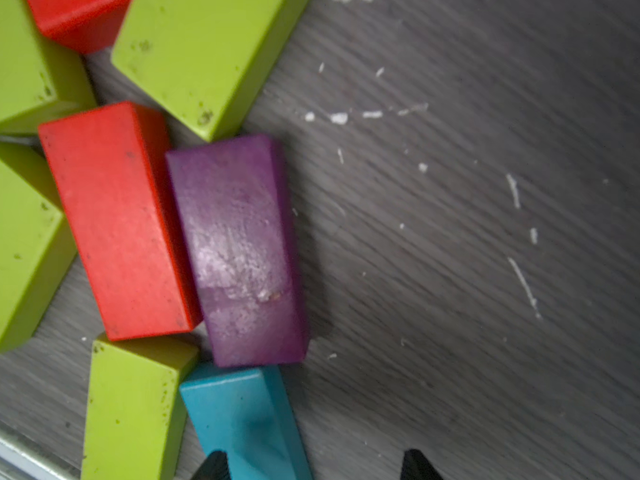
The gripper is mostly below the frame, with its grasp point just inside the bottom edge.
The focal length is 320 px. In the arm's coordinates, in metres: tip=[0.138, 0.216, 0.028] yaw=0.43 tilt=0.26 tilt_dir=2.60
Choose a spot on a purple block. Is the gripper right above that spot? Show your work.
Purple block: pixel (242, 252)
Where the gripper would land: (330, 420)
Offset right in the image ≈ -0.024 m
Offset up in the image ≈ 0.058 m
Image right, in the arm's axes = (cos(yaw), sin(yaw)) = (cos(0.43), sin(0.43)) = (0.909, 0.417)
Image up, in the arm's axes = (-sin(yaw), cos(yaw)) = (-0.417, 0.909)
Move = offset right × image right + offset up × image up = -0.024 × (0.909, 0.417) + 0.058 × (-0.417, 0.909) = (-0.046, 0.043) m
Target = tip + move = (0.138, 0.216) + (-0.046, 0.043) = (0.092, 0.259) m
Length of the move = √((-0.046)² + 0.043²) = 0.063 m
Lined up (within 0.02 m)? 0.063 ≥ 0.02, so no
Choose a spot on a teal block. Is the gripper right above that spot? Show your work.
Teal block: pixel (249, 440)
Where the gripper would land: (330, 420)
Offset right in the image ≈ -0.025 m
Offset up in the image ≈ 0.000 m
Image right, in the arm's axes = (cos(yaw), sin(yaw)) = (cos(0.43), sin(0.43)) = (0.909, 0.417)
Image up, in the arm's axes = (-sin(yaw), cos(yaw)) = (-0.417, 0.909)
Move = offset right × image right + offset up × image up = -0.025 × (0.909, 0.417) + 0.000 × (-0.417, 0.909) = (-0.023, -0.010) m
Target = tip + move = (0.138, 0.216) + (-0.023, -0.010) = (0.115, 0.206) m
Length of the move = √((-0.023)² + (-0.010)²) = 0.025 m
Lined up (within 0.02 m)? 0.025 ≥ 0.02, so no
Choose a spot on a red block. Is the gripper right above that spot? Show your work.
Red block: pixel (117, 218)
Where the gripper would land: (330, 420)
Offset right in the image ≈ -0.059 m
Offset up in the image ≈ 0.066 m
Image right, in the arm's axes = (cos(yaw), sin(yaw)) = (cos(0.43), sin(0.43)) = (0.909, 0.417)
Image up, in the arm's axes = (-sin(yaw), cos(yaw)) = (-0.417, 0.909)
Move = offset right × image right + offset up × image up = -0.059 × (0.909, 0.417) + 0.066 × (-0.417, 0.909) = (-0.081, 0.035) m
Target = tip + move = (0.138, 0.216) + (-0.081, 0.035) = (0.057, 0.251) m
Length of the move = √((-0.081)² + 0.035²) = 0.088 m
Lined up (within 0.02 m)? 0.088 ≥ 0.02, so no
